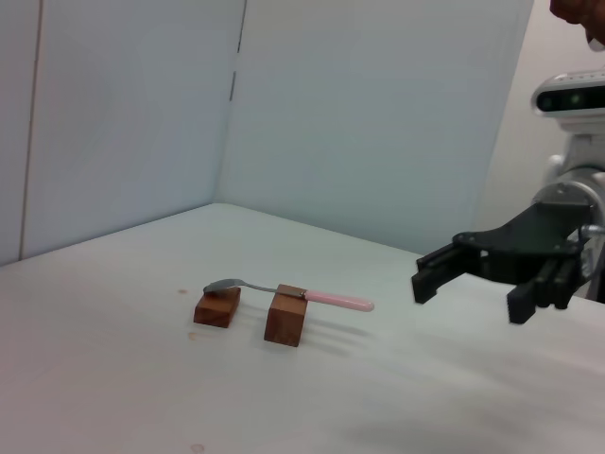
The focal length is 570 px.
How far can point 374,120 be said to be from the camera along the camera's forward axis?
83.9 cm

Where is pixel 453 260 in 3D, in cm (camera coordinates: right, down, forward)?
(9.6, 1.9, 35.3)

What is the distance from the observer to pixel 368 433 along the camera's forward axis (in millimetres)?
375

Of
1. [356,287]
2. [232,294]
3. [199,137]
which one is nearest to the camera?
[232,294]

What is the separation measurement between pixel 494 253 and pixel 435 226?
20.27 inches

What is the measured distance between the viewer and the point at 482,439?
0.392 m

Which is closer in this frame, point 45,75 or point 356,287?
point 45,75

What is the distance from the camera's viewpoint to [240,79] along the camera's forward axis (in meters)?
0.884

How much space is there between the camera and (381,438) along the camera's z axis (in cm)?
37.3

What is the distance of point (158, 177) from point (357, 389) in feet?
1.414

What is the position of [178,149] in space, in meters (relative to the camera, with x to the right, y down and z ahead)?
(-0.158, -0.107, 0.773)

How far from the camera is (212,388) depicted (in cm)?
39.4

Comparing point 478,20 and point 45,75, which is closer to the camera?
point 45,75

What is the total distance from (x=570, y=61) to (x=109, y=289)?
3.786ft

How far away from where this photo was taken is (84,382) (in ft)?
1.231

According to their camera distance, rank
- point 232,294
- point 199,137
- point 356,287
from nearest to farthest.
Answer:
1. point 232,294
2. point 356,287
3. point 199,137

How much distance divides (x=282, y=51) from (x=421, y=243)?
13.86 inches

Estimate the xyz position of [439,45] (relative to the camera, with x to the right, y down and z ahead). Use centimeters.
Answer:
(19.5, -25.1, 79.4)

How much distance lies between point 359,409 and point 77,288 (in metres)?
0.273

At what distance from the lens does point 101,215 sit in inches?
25.73

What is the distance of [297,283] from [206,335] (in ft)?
0.575

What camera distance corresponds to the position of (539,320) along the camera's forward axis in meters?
0.647

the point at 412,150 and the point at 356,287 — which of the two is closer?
the point at 356,287
